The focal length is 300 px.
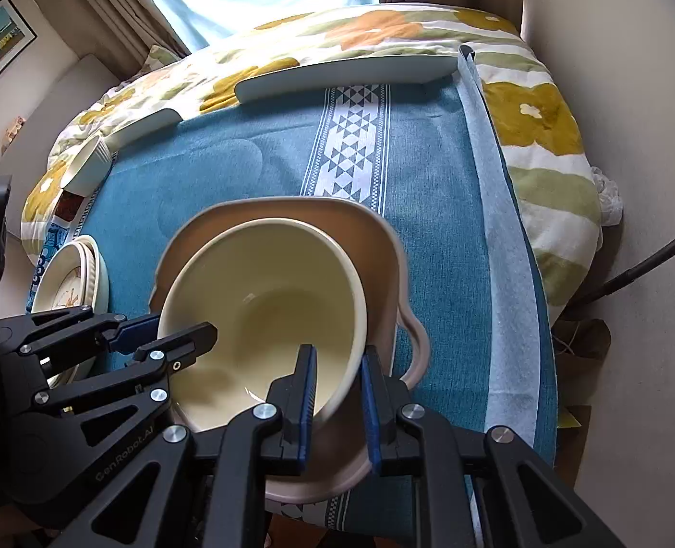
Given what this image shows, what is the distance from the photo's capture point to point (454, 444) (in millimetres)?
62

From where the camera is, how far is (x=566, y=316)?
45.2cm

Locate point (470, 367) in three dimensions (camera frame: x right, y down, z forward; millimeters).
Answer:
(78, 54, 153)

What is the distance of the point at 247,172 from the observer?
0.259m

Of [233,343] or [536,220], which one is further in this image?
[536,220]

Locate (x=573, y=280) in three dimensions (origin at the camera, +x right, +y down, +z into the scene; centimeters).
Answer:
(36.0, 0.7, 34.2)

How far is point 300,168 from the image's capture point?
0.798 ft

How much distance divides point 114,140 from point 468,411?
1.974 ft

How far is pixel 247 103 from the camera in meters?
0.305

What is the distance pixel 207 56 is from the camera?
2.633 feet

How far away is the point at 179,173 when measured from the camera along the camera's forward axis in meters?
0.291

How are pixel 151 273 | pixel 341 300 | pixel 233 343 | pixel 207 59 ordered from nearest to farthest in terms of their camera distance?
1. pixel 341 300
2. pixel 233 343
3. pixel 151 273
4. pixel 207 59

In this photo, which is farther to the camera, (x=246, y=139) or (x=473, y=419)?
(x=246, y=139)

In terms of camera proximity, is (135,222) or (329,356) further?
(135,222)

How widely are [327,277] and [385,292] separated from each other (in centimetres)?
2.9

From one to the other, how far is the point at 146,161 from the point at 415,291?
391 mm

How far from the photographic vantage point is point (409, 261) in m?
0.187

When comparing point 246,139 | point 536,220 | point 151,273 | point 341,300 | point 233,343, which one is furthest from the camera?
point 536,220

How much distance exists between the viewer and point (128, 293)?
24.1 centimetres

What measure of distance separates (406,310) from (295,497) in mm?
88

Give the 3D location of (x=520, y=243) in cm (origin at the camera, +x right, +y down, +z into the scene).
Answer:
(9.7, -1.7, 13.4)

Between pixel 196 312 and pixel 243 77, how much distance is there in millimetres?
813

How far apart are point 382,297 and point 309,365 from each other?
4.9cm
